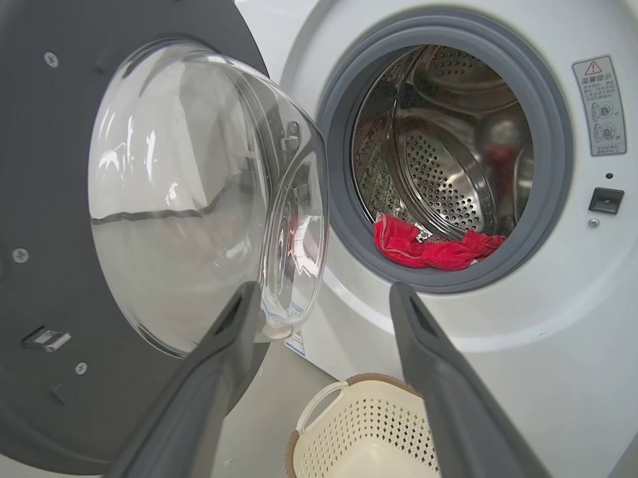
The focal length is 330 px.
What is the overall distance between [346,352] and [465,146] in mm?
495

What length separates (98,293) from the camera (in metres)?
0.195

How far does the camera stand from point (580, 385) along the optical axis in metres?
0.333

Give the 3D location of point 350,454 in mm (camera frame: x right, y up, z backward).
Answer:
(54, -374, -535)

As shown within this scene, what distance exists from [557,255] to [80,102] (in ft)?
1.360

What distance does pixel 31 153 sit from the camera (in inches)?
6.32

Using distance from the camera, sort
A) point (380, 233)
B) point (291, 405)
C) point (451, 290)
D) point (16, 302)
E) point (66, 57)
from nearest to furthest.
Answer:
point (16, 302) < point (66, 57) < point (451, 290) < point (380, 233) < point (291, 405)

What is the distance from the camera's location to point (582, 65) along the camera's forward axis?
10.72 inches

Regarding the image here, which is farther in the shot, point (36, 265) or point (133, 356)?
point (133, 356)

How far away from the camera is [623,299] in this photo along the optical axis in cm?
28.5

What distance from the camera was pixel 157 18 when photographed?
0.244 metres

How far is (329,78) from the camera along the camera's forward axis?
1.483 feet

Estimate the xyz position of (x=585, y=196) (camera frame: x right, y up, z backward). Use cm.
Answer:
(24.3, 3.9, -29.9)

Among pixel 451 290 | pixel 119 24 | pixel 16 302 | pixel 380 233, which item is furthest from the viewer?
pixel 380 233

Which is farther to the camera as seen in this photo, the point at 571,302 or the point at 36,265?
the point at 571,302

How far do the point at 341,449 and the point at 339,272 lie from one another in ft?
0.990

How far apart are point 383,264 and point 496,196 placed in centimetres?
35.6

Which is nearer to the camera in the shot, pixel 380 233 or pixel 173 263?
pixel 173 263

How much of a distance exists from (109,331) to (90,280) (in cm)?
3.8

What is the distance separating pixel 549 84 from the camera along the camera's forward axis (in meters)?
0.292

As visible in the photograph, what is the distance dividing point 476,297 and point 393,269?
0.393 ft

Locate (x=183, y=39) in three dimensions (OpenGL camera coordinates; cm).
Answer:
(-10.9, 15.9, -26.8)

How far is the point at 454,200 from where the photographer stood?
760 mm
